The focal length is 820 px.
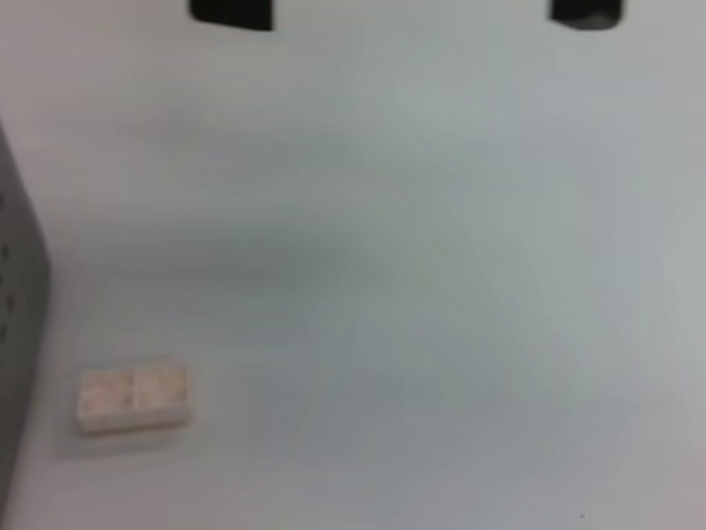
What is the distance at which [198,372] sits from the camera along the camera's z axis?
25.8 centimetres

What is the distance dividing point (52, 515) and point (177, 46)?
211 mm

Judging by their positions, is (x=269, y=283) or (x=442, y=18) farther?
(x=442, y=18)

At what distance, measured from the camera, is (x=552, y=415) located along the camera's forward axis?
0.249 meters

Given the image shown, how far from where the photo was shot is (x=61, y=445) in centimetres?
24.2

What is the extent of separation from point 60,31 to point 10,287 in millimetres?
178

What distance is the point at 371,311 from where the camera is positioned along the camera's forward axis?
0.272 m

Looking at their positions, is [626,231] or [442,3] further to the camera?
[442,3]

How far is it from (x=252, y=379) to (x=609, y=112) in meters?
0.186

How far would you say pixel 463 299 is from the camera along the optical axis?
0.276 meters

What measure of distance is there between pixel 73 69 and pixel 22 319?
0.151 metres

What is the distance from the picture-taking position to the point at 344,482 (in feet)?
0.769

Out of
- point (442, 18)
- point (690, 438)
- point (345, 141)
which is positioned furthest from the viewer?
point (442, 18)

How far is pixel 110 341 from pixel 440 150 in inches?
5.63

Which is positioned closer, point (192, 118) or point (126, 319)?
point (126, 319)

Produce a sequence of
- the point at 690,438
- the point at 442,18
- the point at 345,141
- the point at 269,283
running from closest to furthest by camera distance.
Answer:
the point at 690,438, the point at 269,283, the point at 345,141, the point at 442,18

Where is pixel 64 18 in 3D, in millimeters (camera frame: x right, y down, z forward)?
(-128, -110, 374)

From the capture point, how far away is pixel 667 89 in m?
0.347

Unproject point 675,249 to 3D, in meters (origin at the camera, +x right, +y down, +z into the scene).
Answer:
(0.114, -0.006, 0.291)

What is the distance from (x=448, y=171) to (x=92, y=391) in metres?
0.152

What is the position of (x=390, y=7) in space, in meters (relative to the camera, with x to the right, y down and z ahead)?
(0.017, -0.119, 0.382)

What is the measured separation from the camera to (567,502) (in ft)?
0.759

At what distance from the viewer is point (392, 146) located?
323 millimetres
